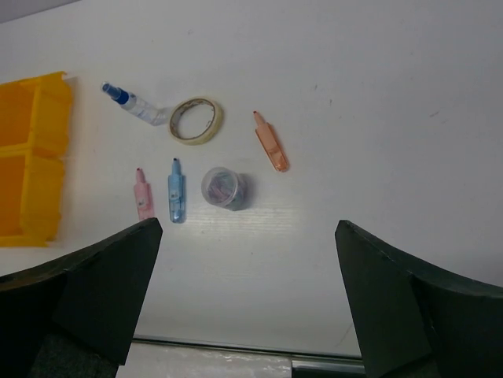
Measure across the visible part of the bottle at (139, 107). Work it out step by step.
Actual span ≈ 13.1 cm
Endpoints: (101, 88), (167, 121)
Apparent span = √((167 - 101)² + (121 - 88)²) = 74 px
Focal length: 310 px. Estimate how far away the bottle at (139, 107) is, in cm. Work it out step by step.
Depth = focal length × actual span / apparent span = 310 × 13.1 / 74 = 54.9 cm
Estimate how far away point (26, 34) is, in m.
0.727
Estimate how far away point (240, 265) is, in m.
0.486
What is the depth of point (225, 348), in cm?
47.5
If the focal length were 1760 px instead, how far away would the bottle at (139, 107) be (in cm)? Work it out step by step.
Depth = focal length × actual span / apparent span = 1760 × 13.1 / 74 = 311.6 cm
